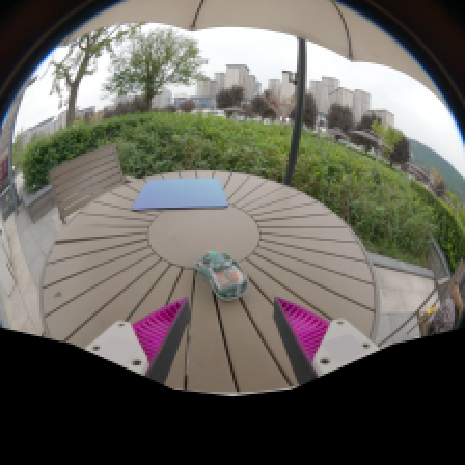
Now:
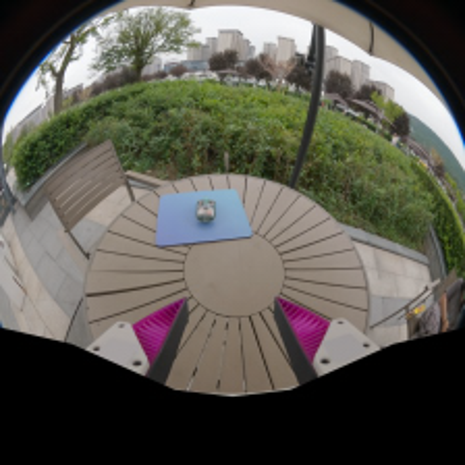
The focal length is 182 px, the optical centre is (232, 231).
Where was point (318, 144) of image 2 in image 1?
[314, 165]
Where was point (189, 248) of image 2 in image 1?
[162, 212]
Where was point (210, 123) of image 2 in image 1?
[210, 149]
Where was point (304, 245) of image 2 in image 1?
[286, 217]
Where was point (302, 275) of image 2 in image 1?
[282, 239]
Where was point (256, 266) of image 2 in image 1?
[227, 228]
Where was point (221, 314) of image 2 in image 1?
[175, 265]
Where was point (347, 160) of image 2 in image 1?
[344, 180]
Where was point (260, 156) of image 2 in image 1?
hidden
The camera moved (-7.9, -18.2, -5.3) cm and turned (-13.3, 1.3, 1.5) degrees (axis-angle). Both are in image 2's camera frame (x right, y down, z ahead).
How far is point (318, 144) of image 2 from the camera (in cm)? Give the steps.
Same point in image 1: (314, 165)
Lens distortion: too large to triangulate
Estimated depth ≈ 149.1 cm
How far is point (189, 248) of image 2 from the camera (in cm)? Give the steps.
Same point in image 1: (162, 212)
Lens distortion: small
Without the rotation = (162, 212) rotated by (13.3, -1.3, -1.5) degrees = (152, 169)
Disparity in y = 169 − 248 = -79 px
Pixels from centre = 169 − 231 = -62 px
Depth = (focal length × move down − pixels from centre × move ahead) / disparity = (182 × (-18.2) − (-62) × (-5.3)) / (-79) = (-3312.4 − 328.6) / (-79) = -3641 / (-79) = 46.1 cm
